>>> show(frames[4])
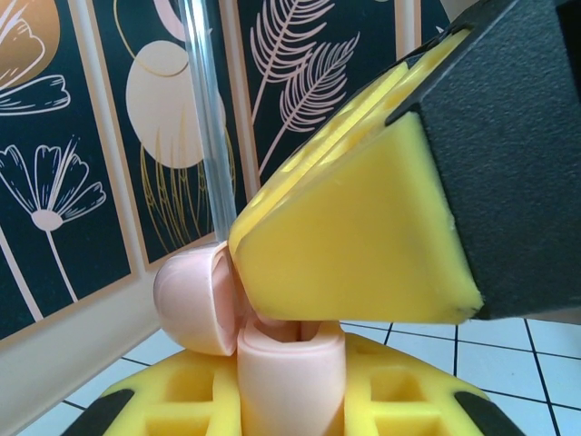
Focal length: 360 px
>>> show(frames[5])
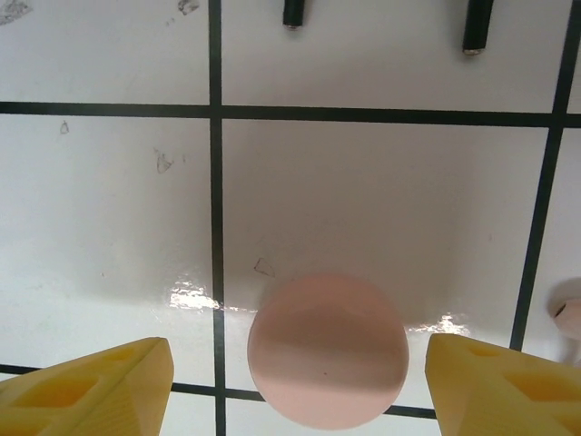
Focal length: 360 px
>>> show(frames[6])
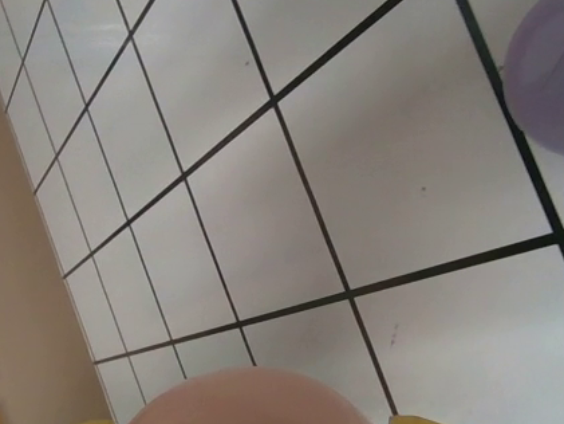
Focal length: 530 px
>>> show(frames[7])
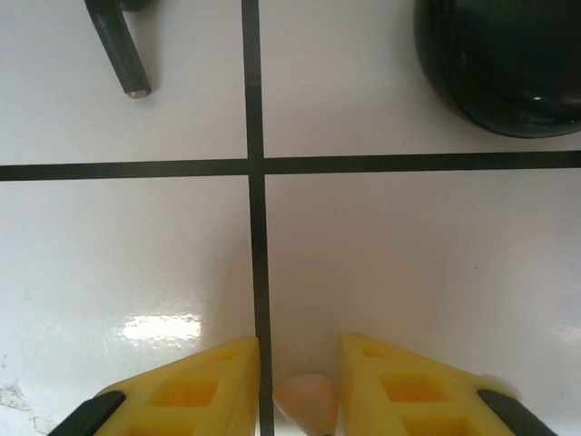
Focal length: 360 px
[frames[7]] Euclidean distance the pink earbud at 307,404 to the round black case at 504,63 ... 8.6 centimeters
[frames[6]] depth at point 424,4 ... 19.7 centimeters
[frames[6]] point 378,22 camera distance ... 21.2 centimeters
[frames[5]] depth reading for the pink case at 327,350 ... 10.7 centimeters
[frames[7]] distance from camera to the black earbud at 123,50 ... 7.8 centimeters
